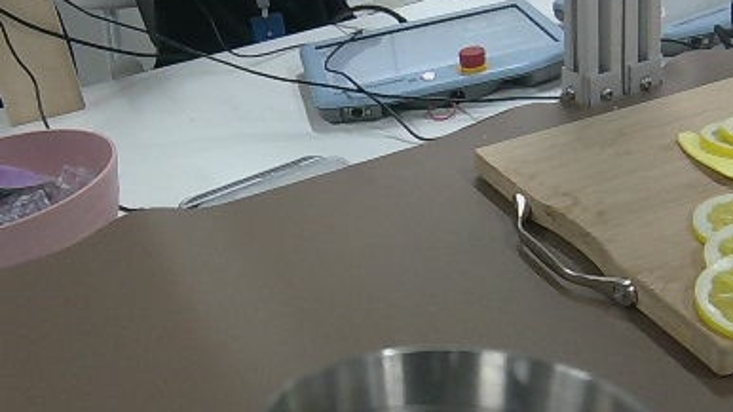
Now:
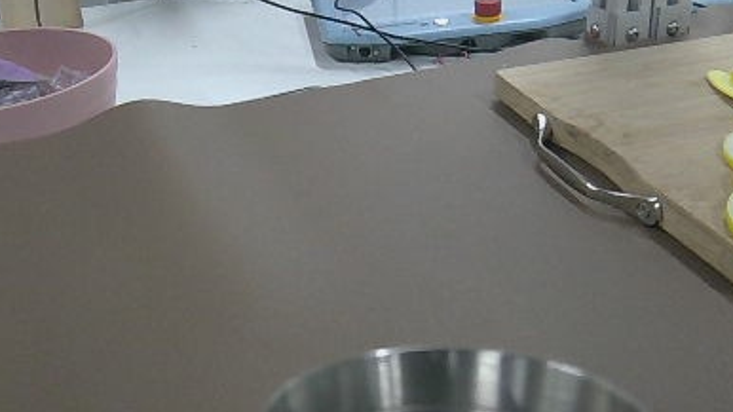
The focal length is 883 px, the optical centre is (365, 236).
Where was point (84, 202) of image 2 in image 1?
[93, 324]
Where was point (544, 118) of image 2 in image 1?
[522, 199]
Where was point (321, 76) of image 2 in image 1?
[317, 143]
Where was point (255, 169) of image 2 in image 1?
[252, 274]
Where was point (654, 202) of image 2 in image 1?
[628, 285]
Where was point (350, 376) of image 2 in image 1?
moved
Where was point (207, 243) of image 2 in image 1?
[211, 360]
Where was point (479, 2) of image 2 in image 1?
[463, 54]
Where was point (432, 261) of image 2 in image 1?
hidden
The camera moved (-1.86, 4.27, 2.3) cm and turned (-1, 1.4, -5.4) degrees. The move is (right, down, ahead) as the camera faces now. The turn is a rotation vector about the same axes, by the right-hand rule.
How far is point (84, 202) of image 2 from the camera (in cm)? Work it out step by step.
Match in image 1: (93, 324)
Lens distortion: small
Without the rotation = (93, 324) rotated by (1, -1.4, 5.4) degrees = (63, 282)
Parallax in y = 282 − 202 = 80 px
Pixels from centre = 282 − 236 = 46 px
Depth = (focal length × move down − pixels from centre × move ahead) ÷ parallax = (883 × 4.27 − 46 × 2.3) ÷ 80 = (3770.41 − 105.8) ÷ 80 = 3664.61 ÷ 80 = 45.8 cm
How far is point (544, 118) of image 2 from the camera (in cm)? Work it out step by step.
Match in image 1: (522, 199)
Lens distortion: small
Without the rotation = (522, 199) rotated by (1, -1.4, 5.4) degrees = (503, 198)
Parallax in y = 198 − 118 = 80 px
Pixels from centre = 198 − 236 = -38 px
Depth = (focal length × move down − pixels from centre × move ahead) ÷ parallax = (883 × 4.27 − (-38) × 2.3) ÷ 80 = (3770.41 − (-87.4)) ÷ 80 = 3857.81 ÷ 80 = 48.2 cm
